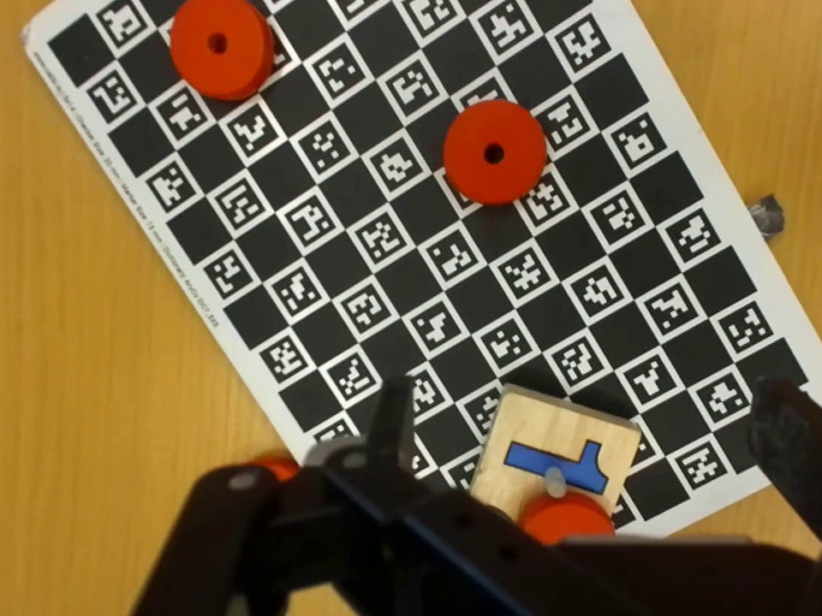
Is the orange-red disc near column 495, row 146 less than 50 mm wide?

yes

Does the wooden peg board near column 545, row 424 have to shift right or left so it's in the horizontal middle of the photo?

left

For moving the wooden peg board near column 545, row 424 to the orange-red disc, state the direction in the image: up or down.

up

